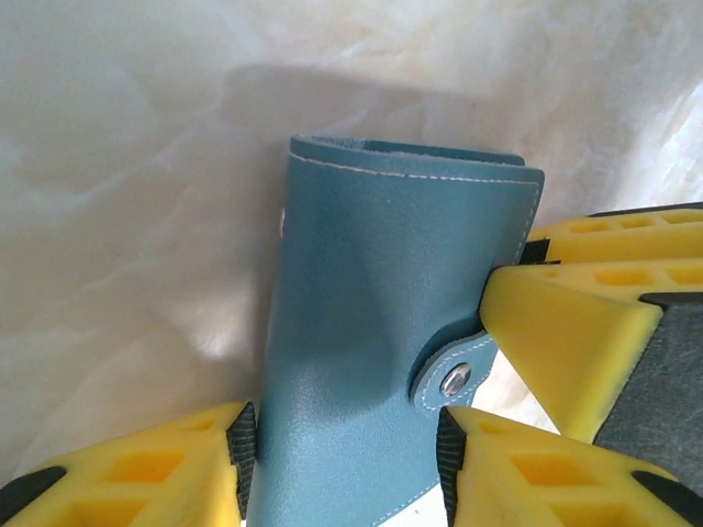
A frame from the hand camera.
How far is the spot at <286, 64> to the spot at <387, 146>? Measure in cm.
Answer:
2.9 cm
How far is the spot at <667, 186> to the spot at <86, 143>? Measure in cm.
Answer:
24.3 cm
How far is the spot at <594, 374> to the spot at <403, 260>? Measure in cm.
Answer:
4.4 cm
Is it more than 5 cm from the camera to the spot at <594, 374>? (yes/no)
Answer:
yes
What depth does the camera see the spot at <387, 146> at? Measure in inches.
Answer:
3.8 in
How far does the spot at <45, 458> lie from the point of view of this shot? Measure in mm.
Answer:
77 mm
